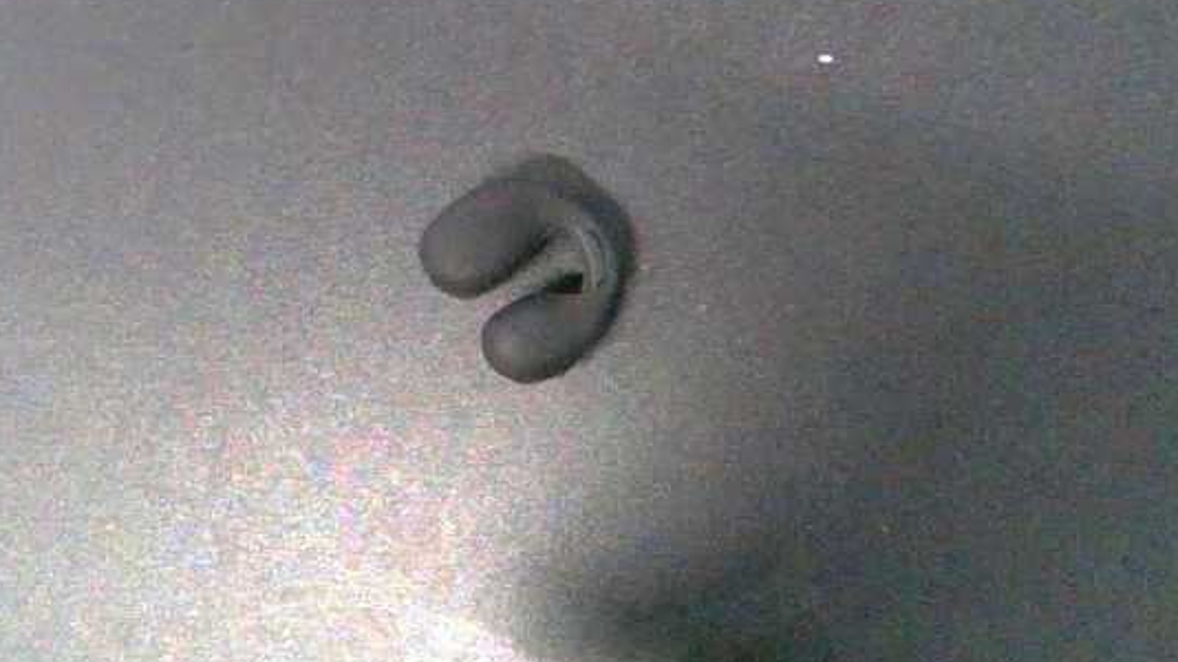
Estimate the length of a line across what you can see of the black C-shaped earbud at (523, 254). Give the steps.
True size ≈ 2.5 cm
Edge pixels: (477, 188), (588, 347)
Size in pixels = sqrt((588 - 477)^2 + (347 - 188)^2) = 194 px
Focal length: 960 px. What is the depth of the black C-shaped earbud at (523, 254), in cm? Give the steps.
Distance from the camera = focal length * true size / size in pixels = 960 * 2.5 / 194 = 12.4 cm
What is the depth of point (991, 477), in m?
0.113
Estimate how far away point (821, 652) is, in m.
0.119
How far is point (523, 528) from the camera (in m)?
0.132
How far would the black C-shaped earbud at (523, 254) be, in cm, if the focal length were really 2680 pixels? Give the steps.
Distance from the camera = focal length * true size / size in pixels = 2680 * 2.5 / 194 = 34.5 cm
